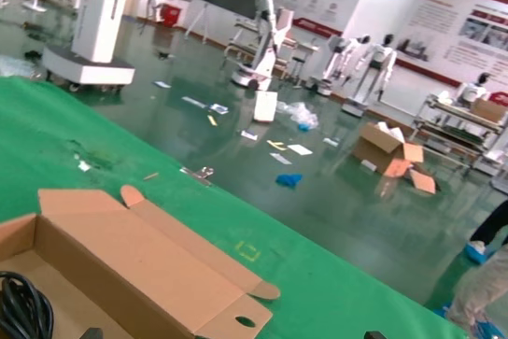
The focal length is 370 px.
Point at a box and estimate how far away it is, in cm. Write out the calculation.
Location: (392, 156)
Edges: (359, 140), (410, 164)
Apparent span = √((410 - 359)² + (164 - 140)²) = 56 px
Actual span ≈ 60.1 cm
Depth = focal length × actual span / apparent span = 370 × 60.1 / 56 = 397.1 cm
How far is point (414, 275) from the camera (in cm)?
238.4
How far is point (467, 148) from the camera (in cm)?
539.9
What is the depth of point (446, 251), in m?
2.859
